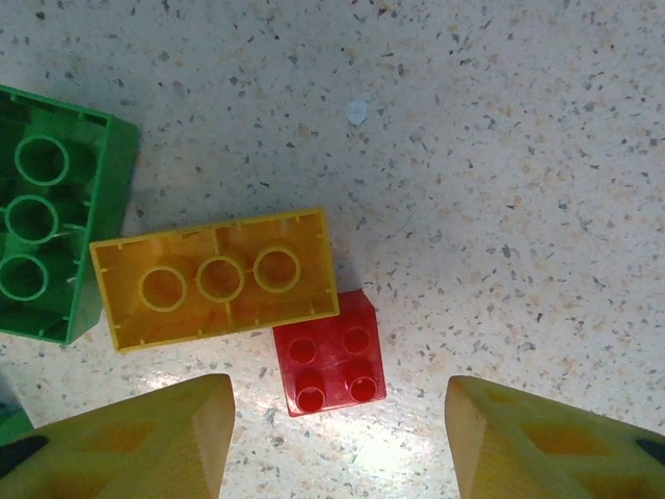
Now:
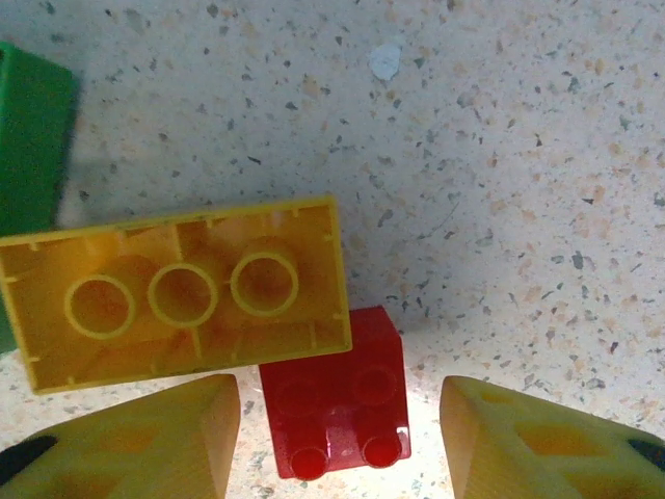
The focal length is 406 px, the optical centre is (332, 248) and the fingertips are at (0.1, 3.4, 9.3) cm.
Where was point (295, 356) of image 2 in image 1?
[299, 320]
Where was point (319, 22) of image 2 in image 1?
[309, 86]
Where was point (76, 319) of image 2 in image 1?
[146, 298]
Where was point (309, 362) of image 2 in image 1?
[309, 324]
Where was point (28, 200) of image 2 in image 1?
[106, 217]
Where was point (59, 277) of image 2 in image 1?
[136, 267]
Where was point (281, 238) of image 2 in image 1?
[287, 238]
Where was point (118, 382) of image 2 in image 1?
[176, 341]
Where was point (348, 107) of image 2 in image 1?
[331, 144]
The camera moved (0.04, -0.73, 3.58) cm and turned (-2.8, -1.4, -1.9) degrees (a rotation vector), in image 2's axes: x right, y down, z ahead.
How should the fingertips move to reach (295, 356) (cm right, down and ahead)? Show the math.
Match in image 1: (299, 320)
Lens distortion: small
Corrected for the turn = (299, 320) rotated by (2.8, 1.4, 1.9) degrees = (307, 299)
Shift in y = 299 − 356 = -57 px
Pixels from centre = 299 − 248 = 51 px
Depth = (focal length × move down − pixels from centre × move ahead) ÷ shift = (406 × (-0.73) − 51 × 3.58) ÷ (-57) = (-296.38 − 182.58) ÷ (-57) = -478.96 ÷ (-57) = 8.4 cm
Right of the camera = (x − centre x) × depth ÷ focal length = (295 − 332) × 8.4 ÷ 406 = -0.8 cm
Down from the camera = (y − centre y) × depth ÷ focal length = (356 − 248) × 8.4 ÷ 406 = 2.2 cm
Offset = (right, down, depth) − fingertips = (-0.8, 2.2, 8.4) − (0.1, 3.4, 9.3) = (-0.9, -1.2, -0.9) cm
Between the fingers? maybe
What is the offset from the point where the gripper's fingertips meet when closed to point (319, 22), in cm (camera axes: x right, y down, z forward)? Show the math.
Match in image 1: (309, 86)
Lens distortion: small
Corrected for the turn = (309, 86) rotated by (2.8, 1.4, 1.9) degrees = (324, 62)
Shift in y = 62 − 22 = 40 px
Pixels from centre = 62 − 248 = -186 px
Depth = (focal length × move down − pixels from centre × move ahead) ÷ shift = (406 × (-0.73) − (-186) × 3.58) ÷ 40 = (-296.38 − (-665.88)) ÷ 40 = 369.5 ÷ 40 = 9.2 cm
Right of the camera = (x − centre x) × depth ÷ focal length = (319 − 332) × 9.2 ÷ 406 = -0.3 cm
Down from the camera = (y − centre y) × depth ÷ focal length = (22 − 248) × 9.2 ÷ 406 = -5.1 cm
Offset = (right, down, depth) − fingertips = (-0.3, -5.1, 9.2) − (0.1, 3.4, 9.3) = (-0.4, -8.5, -0.1) cm
Between the fingers? no
